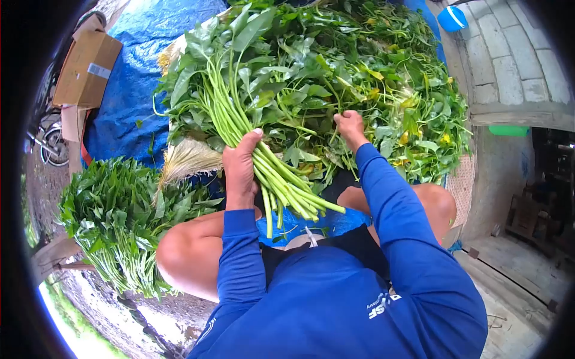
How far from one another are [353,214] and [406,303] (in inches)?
24.37

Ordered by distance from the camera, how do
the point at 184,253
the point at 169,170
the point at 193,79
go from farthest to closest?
the point at 169,170 → the point at 193,79 → the point at 184,253

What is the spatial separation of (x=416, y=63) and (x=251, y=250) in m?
0.866

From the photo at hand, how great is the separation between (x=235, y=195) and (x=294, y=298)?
0.211 metres

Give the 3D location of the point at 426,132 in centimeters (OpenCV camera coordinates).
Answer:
(48.9, -21.1, 60.0)

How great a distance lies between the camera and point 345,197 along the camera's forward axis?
24.44 inches

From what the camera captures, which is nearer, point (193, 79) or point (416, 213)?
point (416, 213)

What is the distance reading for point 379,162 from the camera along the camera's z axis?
40.5 centimetres

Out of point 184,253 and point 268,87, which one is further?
point 268,87

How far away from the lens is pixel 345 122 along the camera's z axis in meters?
0.491

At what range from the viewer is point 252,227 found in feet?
1.105

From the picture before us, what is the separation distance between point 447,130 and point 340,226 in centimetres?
61.7

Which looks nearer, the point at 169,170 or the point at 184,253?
the point at 184,253

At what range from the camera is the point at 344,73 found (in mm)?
513

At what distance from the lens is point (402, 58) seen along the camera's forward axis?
53.9 cm

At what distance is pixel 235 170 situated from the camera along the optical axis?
1.048 ft

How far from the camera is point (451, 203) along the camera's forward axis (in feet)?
1.046

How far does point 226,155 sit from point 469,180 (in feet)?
4.520

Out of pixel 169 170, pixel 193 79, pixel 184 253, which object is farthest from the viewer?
pixel 169 170

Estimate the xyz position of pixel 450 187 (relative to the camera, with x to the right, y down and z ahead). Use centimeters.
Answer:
(87.6, 1.3, 85.2)

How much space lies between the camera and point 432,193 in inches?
13.78

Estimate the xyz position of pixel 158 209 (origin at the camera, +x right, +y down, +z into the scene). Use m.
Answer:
(-0.444, 0.075, 0.428)

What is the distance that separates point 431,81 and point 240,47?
26.21 inches
